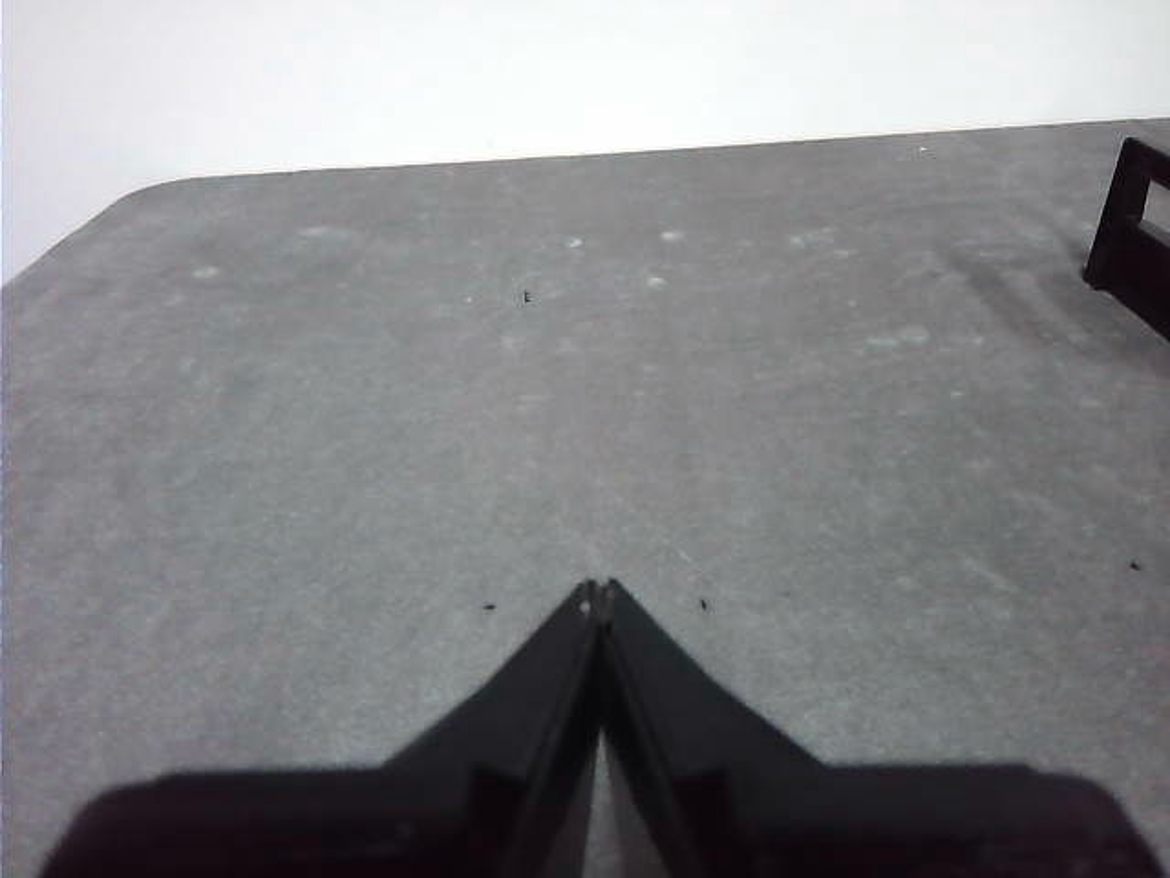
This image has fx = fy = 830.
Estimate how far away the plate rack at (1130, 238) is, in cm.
41.5
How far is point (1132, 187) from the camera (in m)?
0.423
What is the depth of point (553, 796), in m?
0.086
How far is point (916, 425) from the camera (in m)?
0.358
